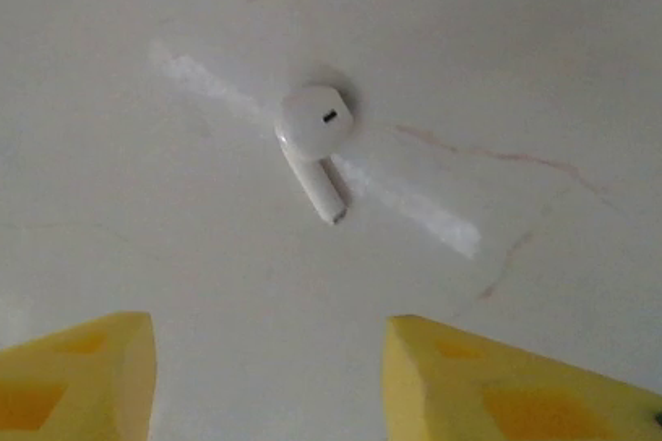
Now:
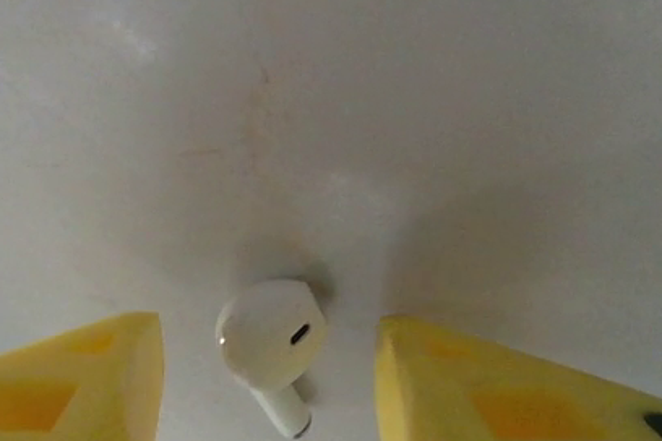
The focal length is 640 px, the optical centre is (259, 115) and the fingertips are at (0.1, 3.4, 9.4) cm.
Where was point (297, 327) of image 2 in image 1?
[328, 111]
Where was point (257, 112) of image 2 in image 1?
out of view
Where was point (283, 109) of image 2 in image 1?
out of view
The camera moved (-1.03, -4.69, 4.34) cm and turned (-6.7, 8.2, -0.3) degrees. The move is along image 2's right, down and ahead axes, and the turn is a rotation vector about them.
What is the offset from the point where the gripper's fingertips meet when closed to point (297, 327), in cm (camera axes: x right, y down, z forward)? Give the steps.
In image 1: (328, 111)
Lens distortion: small
Without the rotation = (328, 111) rotated by (6.7, -8.2, 0.3) degrees = (236, 36)
Disparity in y = 36 - 327 = -291 px
Pixels from centre = 36 - 115 = -79 px
Depth = (focal length * move down - pixels from centre * move ahead) / disparity = (640 * (-4.69) - (-79) * 4.34) / (-291) = (-3001.6 - (-342.86)) / (-291) = -2658.74 / (-291) = 9.1 cm
Right of the camera = (x - centre x) * depth / focal length = (297 - 259) * 9.1 / 640 = 0.5 cm
Down from the camera = (y - centre y) * depth / focal length = (327 - 115) * 9.1 / 640 = 3.0 cm
Offset = (right, down, depth) - fingertips = (0.5, 3.0, 9.1) - (0.1, 3.4, 9.4) = (0.4, -0.4, -0.3) cm
Is that point where the fingertips would close? yes
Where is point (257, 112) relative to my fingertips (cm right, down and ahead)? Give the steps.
In image 1: out of view, so can't triangulate
Estimated depth ≈ 8.5 cm
Right of the camera = (x - centre x) * depth / focal length = (257 - 259) * 8.5 / 640 = 0.0 cm
Down from the camera = (y - centre y) * depth / focal length = (112 - 115) * 8.5 / 640 = 0.0 cm
Offset = (right, down, depth) - fingertips = (0.0, 0.0, 8.5) - (0.1, 3.4, 9.4) = (-0.1, -3.4, -0.9) cm
Is that point where the fingertips would close? no
